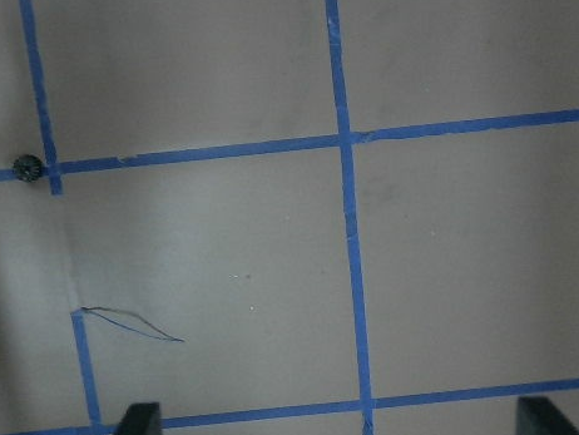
- What's the camera depth reading for the point at x=565, y=172?
- 49.1 centimeters
- distance from camera to the point at x=242, y=178?
- 48.9 centimeters
- The point at x=486, y=384 — depth?
- 52.9 centimeters
- Please report the distance between the lens and the point at x=575, y=410.
- 53.5 centimeters
- How far apart, point to point, are the point at x=575, y=410 and the point at x=565, y=172?
- 22.1 centimeters
- Checking: how far is the point at x=60, y=357 from my camera right now?
- 52.0 centimeters
